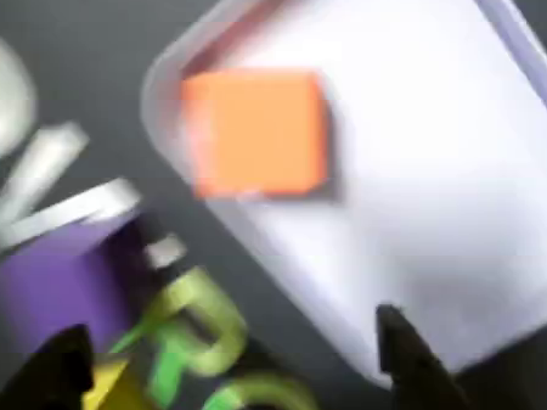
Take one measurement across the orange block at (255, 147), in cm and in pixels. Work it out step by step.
Physical size ≈ 2.6 cm
Opposite edges: (255, 68), (255, 195)
Apparent size = 195 - 68 = 127 px
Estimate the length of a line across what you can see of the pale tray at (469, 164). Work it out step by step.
Physical size ≈ 8.8 cm
Opposite edges: (270, 274), (537, 37)
Apparent size = sqrt((537 - 270)^2 + (274 - 37)^2) = 357 px
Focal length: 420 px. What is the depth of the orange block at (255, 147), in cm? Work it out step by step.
Depth = focal length * physical size / apparent size = 420 * 2.6 / 127 = 8.6 cm
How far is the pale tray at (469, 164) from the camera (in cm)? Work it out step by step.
Depth = focal length * physical size / apparent size = 420 * 8.8 / 357 = 10.4 cm
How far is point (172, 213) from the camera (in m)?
0.119
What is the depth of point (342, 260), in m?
0.119
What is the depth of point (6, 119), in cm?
11.4
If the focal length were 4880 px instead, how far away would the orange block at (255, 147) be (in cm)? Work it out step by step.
Depth = focal length * physical size / apparent size = 4880 * 2.6 / 127 = 99.9 cm
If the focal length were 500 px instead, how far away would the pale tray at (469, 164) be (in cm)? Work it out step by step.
Depth = focal length * physical size / apparent size = 500 * 8.8 / 357 = 12.3 cm
